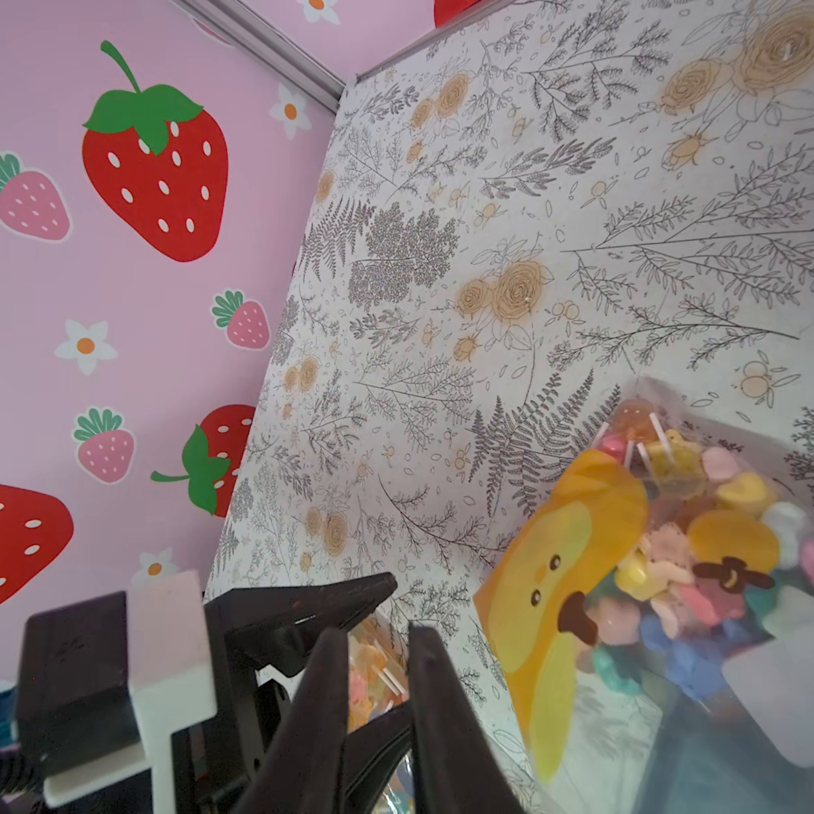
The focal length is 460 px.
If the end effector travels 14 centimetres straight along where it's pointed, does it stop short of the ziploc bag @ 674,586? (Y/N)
N

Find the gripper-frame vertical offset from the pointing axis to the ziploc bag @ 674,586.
Shift 5.3 centimetres down.

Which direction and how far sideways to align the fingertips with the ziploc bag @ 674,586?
11.6 centimetres to the right, roughly.

